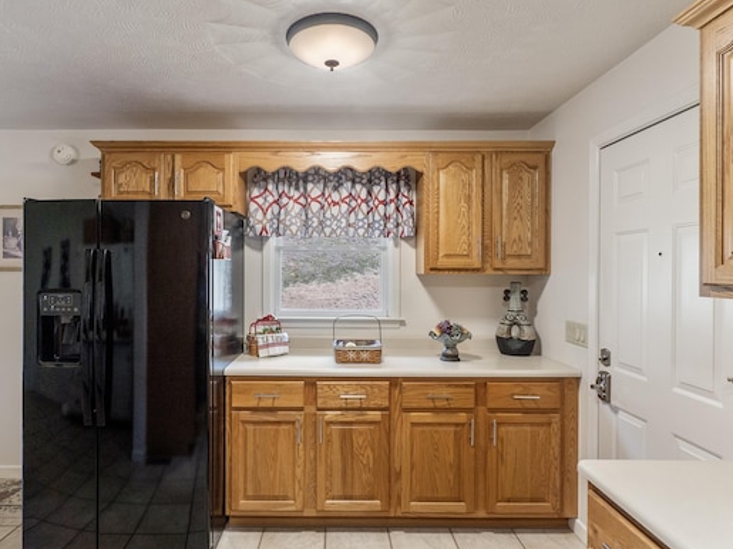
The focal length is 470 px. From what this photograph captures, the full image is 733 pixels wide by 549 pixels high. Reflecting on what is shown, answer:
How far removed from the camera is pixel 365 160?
288 cm

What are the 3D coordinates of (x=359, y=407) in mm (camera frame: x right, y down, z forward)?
(-43, 722, 2580)

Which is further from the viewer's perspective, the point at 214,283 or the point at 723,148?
the point at 214,283

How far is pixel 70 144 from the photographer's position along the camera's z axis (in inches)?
121

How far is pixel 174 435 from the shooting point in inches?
88.1

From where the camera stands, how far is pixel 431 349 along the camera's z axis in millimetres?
3225

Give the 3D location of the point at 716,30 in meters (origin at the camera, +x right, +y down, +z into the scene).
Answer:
(0.86, -0.61, 1.23)

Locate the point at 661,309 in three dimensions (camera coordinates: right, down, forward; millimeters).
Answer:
(1210, 143, 2042)

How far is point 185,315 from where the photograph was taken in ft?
7.32

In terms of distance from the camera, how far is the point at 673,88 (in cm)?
193

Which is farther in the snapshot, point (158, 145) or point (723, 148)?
point (158, 145)

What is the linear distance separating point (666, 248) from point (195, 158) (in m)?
2.47

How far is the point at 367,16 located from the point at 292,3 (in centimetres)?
29

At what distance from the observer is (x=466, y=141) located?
9.58 ft

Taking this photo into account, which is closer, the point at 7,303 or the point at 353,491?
the point at 353,491

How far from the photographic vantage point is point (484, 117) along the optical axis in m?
2.99

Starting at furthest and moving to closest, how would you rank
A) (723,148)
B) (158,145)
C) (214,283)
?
1. (158,145)
2. (214,283)
3. (723,148)

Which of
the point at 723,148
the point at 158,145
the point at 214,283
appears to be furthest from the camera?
the point at 158,145

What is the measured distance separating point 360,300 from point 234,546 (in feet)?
5.34

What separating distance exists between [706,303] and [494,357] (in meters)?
1.36

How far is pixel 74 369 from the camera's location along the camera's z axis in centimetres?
217

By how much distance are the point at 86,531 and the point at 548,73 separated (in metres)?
3.17

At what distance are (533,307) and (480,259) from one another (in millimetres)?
585
